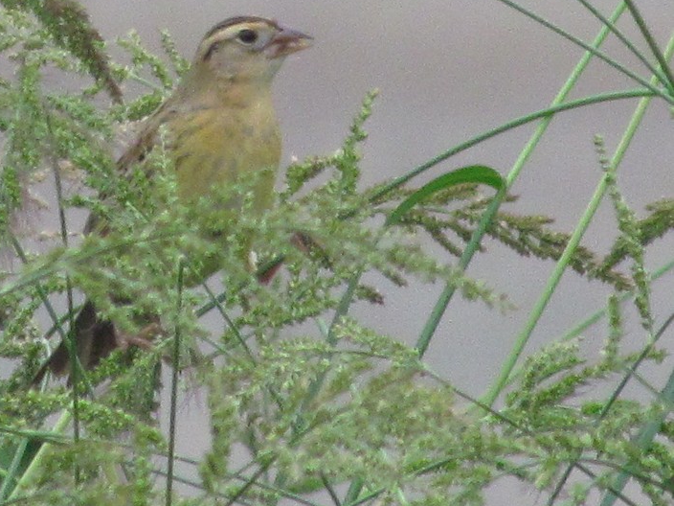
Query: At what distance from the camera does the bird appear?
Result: approx. 99.9 cm
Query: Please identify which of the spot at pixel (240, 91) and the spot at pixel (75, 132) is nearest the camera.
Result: the spot at pixel (75, 132)
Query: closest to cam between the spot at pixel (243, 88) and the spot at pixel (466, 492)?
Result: the spot at pixel (466, 492)
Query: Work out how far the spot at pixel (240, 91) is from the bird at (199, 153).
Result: approx. 3.5 cm
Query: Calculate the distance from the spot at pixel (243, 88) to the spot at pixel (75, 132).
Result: approx. 43.5 cm
